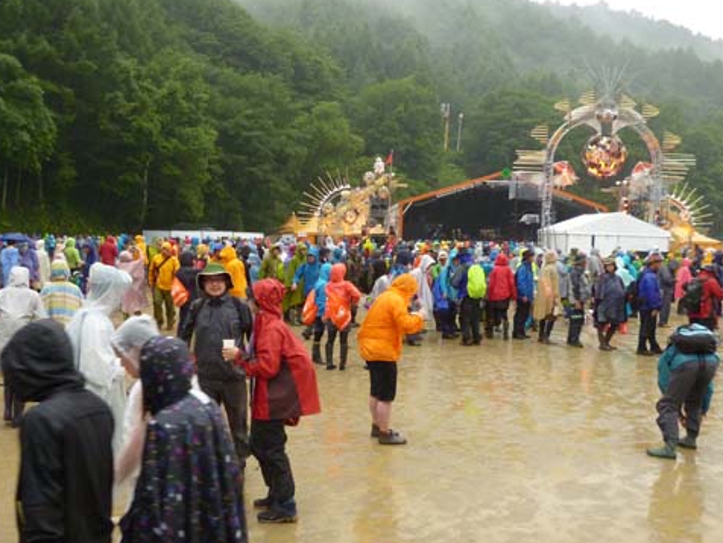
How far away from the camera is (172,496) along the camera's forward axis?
97.0 inches

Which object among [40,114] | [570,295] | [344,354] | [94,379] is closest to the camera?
[94,379]

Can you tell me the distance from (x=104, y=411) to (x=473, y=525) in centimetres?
306

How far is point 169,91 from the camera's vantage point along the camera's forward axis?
4164 centimetres

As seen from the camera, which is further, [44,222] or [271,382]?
[44,222]

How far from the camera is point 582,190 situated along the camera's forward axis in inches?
2860

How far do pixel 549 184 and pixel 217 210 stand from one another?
22.5m

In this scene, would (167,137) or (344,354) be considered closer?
(344,354)

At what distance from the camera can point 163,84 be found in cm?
4462

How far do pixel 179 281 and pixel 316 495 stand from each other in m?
5.28

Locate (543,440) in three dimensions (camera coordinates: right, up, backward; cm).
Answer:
(170, -159, -689)

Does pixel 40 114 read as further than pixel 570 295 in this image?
Yes

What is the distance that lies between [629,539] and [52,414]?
377cm

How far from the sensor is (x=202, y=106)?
147ft

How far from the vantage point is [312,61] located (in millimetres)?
72314

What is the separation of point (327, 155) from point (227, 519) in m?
57.0

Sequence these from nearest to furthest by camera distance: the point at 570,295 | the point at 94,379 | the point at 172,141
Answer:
1. the point at 94,379
2. the point at 570,295
3. the point at 172,141

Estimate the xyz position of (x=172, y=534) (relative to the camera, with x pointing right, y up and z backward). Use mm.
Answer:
(-637, -888, -2450)

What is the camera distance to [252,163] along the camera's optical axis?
4920cm

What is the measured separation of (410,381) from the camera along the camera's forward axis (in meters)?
9.54

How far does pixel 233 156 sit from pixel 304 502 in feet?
147

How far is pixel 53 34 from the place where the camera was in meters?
39.5

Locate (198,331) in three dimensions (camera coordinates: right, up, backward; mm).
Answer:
(-1140, -420, -5132)
